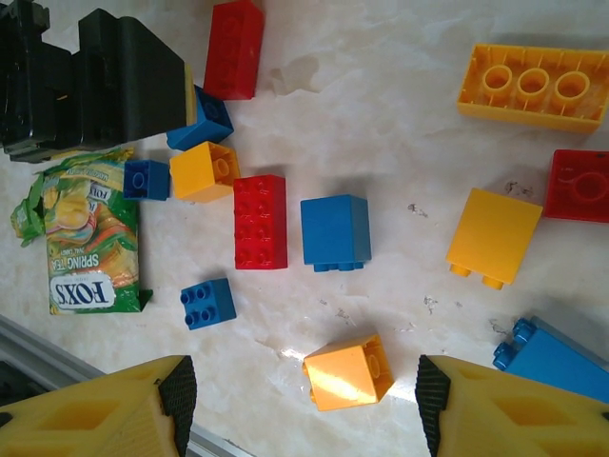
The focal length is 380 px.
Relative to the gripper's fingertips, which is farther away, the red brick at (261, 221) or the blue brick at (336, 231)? red brick
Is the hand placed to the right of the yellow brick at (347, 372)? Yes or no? no
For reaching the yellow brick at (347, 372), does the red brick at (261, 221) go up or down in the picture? down
